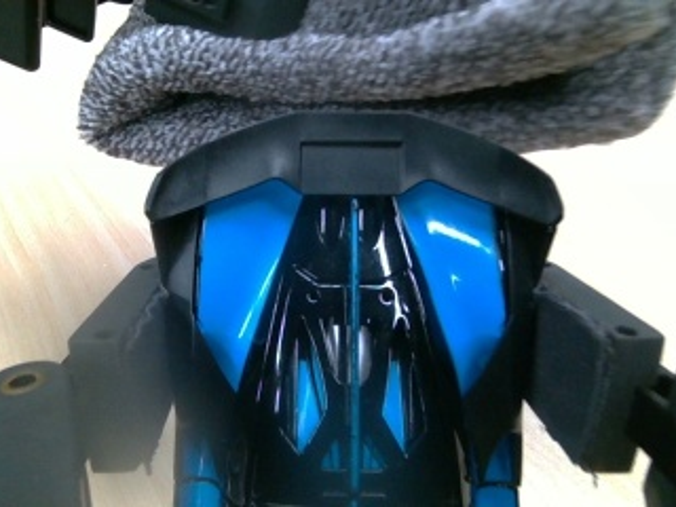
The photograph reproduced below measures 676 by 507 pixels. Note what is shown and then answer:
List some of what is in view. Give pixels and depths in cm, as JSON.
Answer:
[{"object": "cloth", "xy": [400, 72], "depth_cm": 10.3}, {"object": "car", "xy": [353, 317], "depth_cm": 7.9}]

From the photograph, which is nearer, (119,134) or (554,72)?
(554,72)

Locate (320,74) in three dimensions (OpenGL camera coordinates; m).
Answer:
(-0.005, 0.043, -0.110)

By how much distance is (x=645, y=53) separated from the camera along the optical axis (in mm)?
90

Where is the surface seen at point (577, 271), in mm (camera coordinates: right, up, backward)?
(114, -9, -229)

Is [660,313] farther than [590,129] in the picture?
Yes

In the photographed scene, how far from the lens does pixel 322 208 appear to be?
78mm

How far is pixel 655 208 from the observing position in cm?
25.2

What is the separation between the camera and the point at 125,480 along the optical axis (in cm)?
17.5

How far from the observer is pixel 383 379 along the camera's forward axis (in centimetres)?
8.0

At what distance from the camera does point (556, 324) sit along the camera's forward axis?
7.8 centimetres

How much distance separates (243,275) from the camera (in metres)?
0.077

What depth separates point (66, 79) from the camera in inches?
13.93

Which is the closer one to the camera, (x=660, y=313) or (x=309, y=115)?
(x=309, y=115)

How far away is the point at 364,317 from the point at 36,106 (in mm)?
369

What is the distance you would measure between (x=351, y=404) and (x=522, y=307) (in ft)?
0.110

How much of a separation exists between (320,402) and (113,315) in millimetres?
37

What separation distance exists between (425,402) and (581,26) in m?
0.071
